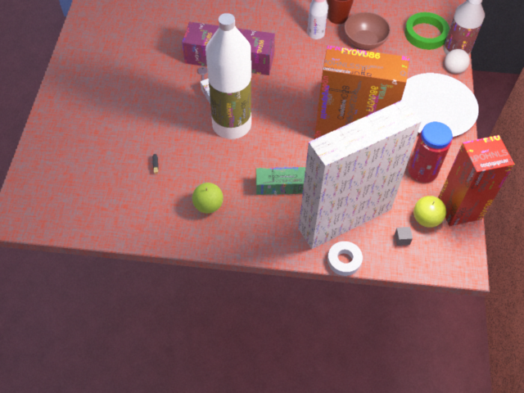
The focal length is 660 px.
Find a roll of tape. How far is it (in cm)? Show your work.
Position in the image: (345, 250)
Edges: (327, 258), (361, 258)
Apparent span = 361 - 327 = 34 px
Physical span ≈ 6.6 cm
Distance from the camera = focal length × physical span / apparent span = 660 × 6.6 / 34 = 128.1 cm
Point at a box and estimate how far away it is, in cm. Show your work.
Position in the image: (475, 179)
Edges: (451, 167), (496, 193)
Apparent span = √((496 - 451)² + (193 - 167)²) = 52 px
Physical span ≈ 9.9 cm
Distance from the camera = focal length × physical span / apparent span = 660 × 9.9 / 52 = 125.7 cm
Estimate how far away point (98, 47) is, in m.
1.601
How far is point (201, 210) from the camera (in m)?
1.329
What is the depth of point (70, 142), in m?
1.451
